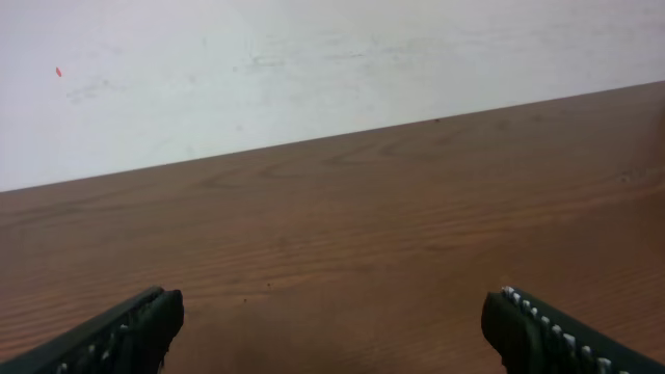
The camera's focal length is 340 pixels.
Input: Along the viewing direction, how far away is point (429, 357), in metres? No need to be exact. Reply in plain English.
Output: Close to 0.25 m.
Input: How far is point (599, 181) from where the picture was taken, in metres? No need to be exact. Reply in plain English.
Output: 0.45 m, roughly.
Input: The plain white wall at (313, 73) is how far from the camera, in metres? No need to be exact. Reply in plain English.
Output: 0.57 m, roughly.
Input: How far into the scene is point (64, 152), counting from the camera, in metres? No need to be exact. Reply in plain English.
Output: The depth is 0.52 m.
